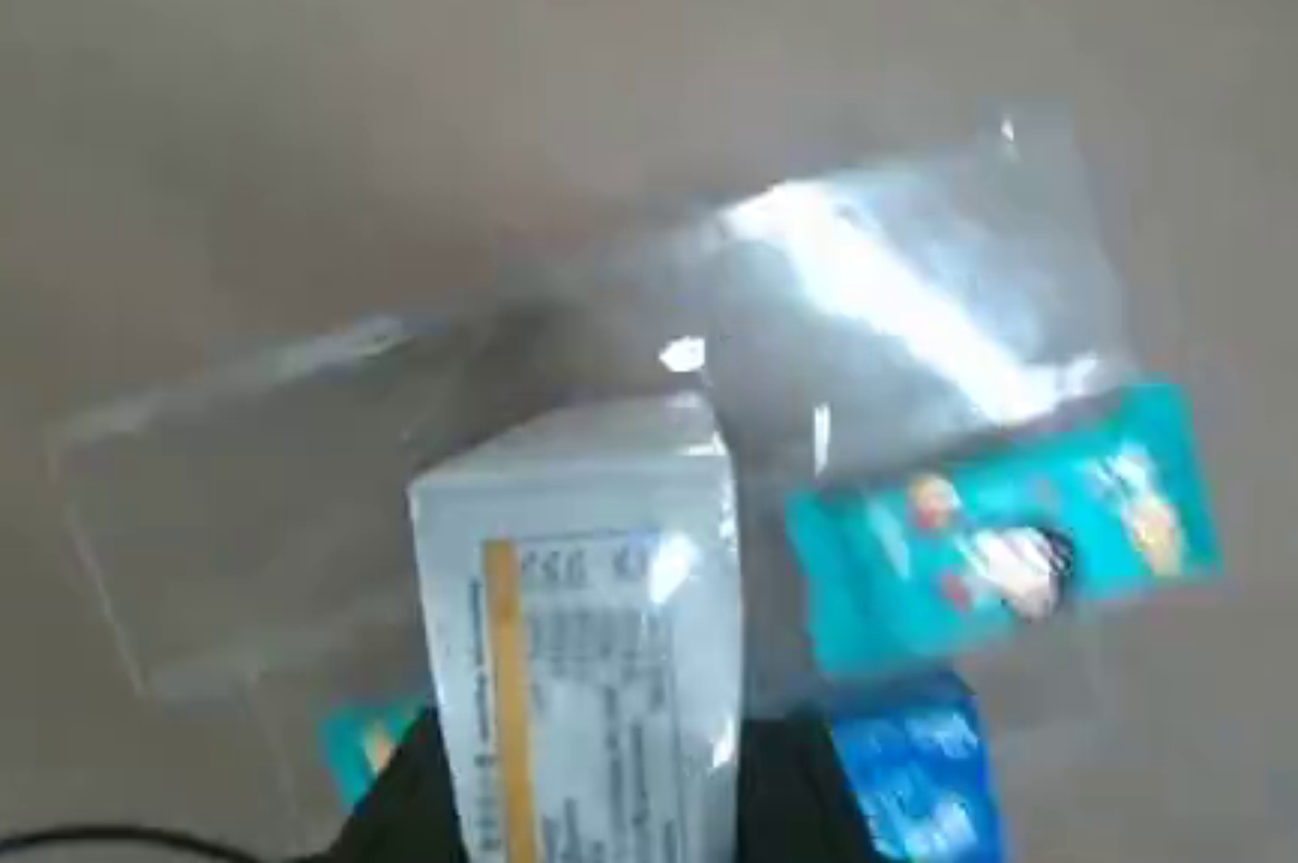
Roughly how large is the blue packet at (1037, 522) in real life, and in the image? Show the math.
Actual size ≈ 12.0 cm
Opposite edges: (811, 594), (1197, 472)
Size in the image = √((1197 − 811)² + (594 − 472)²) = 405 px
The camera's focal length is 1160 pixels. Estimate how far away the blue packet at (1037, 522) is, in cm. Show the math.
Distance = focal length × actual size ÷ size in the image = 1160 × 12.0 ÷ 405 = 34.4 cm
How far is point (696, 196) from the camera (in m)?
0.454
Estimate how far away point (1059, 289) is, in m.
0.311
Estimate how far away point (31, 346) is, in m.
0.460
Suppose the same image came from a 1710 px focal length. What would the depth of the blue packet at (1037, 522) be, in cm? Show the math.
Distance = focal length × actual size ÷ size in the image = 1710 × 12.0 ÷ 405 = 50.7 cm
